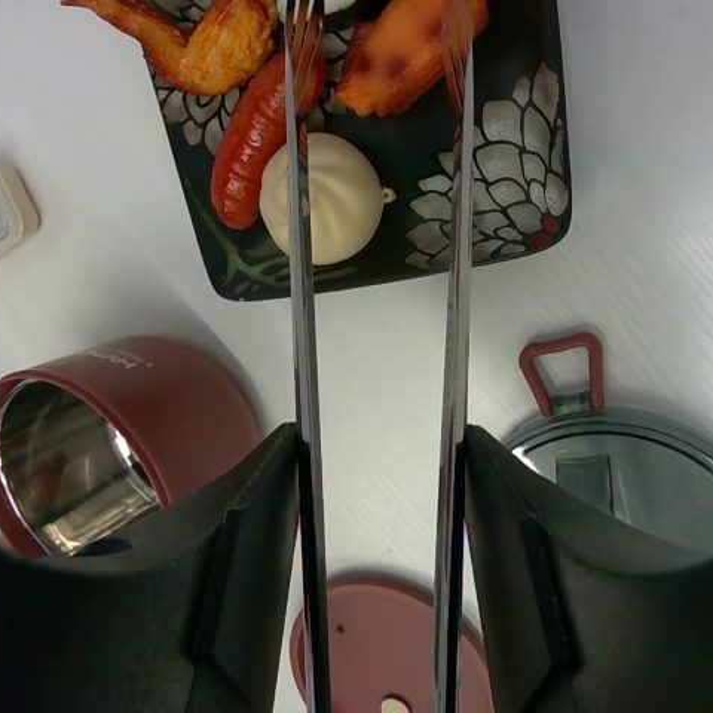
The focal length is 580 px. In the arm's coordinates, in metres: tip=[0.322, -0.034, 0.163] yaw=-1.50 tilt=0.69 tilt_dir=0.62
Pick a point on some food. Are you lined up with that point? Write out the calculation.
Food: pixel (225, 51)
Where the gripper would land if lowered vertically: (508, 319)
Error right in the image ≈ -0.129 m
Error up in the image ≈ 0.123 m
Image right, in the arm's axes = (cos(yaw), sin(yaw)) = (cos(-1.50), sin(-1.50)) = (0.071, -0.997)
Image up, in the arm's axes = (-sin(yaw), cos(yaw)) = (0.997, 0.071)
Move = error right * image right + error up * image up = -0.129 * (0.071, -0.997) + 0.123 * (0.997, 0.071) = (0.113, 0.137) m
Goal = tip + move = (0.322, -0.034) + (0.113, 0.137) = (0.435, 0.103) m
Length of the move = sqrt(0.113^2 + 0.137^2) = 0.178 m
Lined up (within 0.02 m)? 0.178 >= 0.02, so no
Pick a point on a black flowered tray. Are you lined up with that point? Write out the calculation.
Black flowered tray: pixel (522, 152)
Where the gripper would land if lowered vertically: (508, 319)
Error right in the image ≈ 0.006 m
Error up in the image ≈ 0.075 m
Image right, in the arm's axes = (cos(yaw), sin(yaw)) = (cos(-1.50), sin(-1.50)) = (0.071, -0.997)
Image up, in the arm's axes = (-sin(yaw), cos(yaw)) = (0.997, 0.071)
Move = error right * image right + error up * image up = 0.006 * (0.071, -0.997) + 0.075 * (0.997, 0.071) = (0.075, -0.001) m
Goal = tip + move = (0.322, -0.034) + (0.075, -0.001) = (0.397, -0.035) m
Length of the move = sqrt(0.075^2 + (-0.001)^2) = 0.075 m
Lined up (within 0.02 m)? 0.075 >= 0.02, so no
